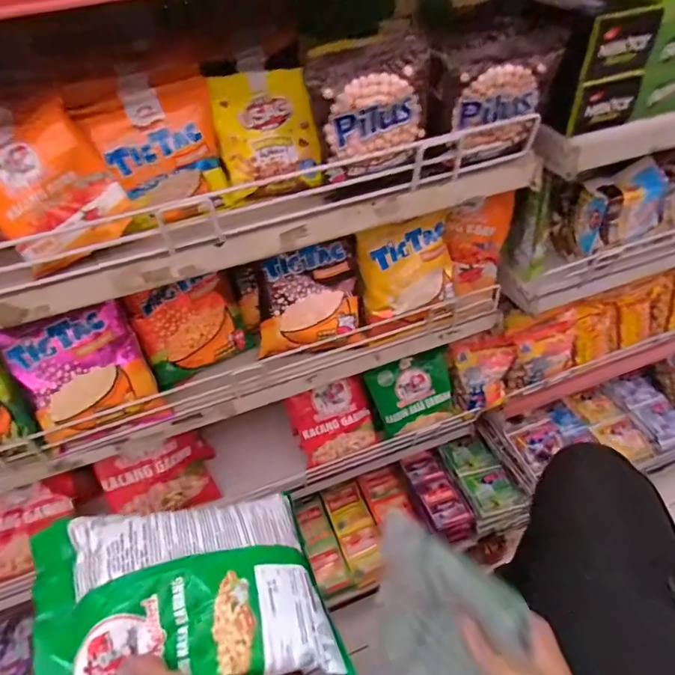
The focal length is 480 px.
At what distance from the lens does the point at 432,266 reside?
54.2 cm

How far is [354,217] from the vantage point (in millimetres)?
430

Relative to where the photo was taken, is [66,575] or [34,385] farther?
[34,385]

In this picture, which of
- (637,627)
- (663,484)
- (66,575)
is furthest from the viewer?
(663,484)

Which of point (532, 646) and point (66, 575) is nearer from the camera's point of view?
point (532, 646)

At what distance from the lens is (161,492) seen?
0.666m

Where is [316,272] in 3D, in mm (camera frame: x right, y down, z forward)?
(-23, -73, 532)

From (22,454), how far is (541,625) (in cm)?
49.1

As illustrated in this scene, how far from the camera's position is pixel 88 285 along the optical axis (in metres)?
0.385

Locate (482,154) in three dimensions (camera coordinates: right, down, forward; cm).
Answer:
(13.0, -16.5, 43.1)

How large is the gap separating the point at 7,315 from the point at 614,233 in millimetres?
639

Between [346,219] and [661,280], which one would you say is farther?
[661,280]

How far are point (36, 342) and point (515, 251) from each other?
0.559 m

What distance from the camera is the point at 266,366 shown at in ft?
1.716

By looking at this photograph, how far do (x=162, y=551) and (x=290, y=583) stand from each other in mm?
95

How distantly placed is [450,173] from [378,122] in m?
0.087

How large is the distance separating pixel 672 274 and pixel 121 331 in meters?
0.818

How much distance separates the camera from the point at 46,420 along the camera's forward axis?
47.5 cm

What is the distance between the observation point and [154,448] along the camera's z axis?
26.55 inches

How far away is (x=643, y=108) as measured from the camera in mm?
475

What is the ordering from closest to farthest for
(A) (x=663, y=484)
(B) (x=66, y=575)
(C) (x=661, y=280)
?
(B) (x=66, y=575), (C) (x=661, y=280), (A) (x=663, y=484)

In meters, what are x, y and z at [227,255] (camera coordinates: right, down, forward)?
(-0.092, -0.069, 0.402)

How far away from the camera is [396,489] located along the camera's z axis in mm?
912
